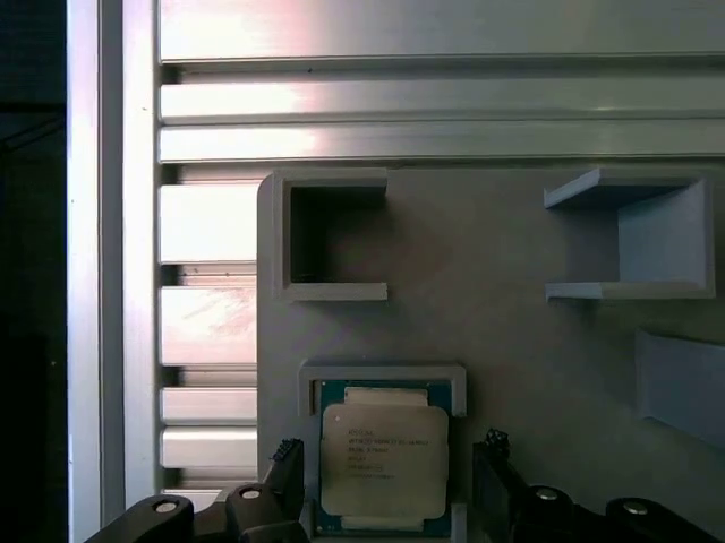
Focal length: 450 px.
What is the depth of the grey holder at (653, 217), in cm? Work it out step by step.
Real size ~ 4.5 cm
Opposite edges: (572, 234), (713, 234)
Size in the image = 713 - 572 = 141 px
Depth = focal length * real size / size in the image = 450 * 4.5 / 141 = 14.4 cm
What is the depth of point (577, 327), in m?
0.166
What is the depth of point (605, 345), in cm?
16.6
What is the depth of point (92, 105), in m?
0.175
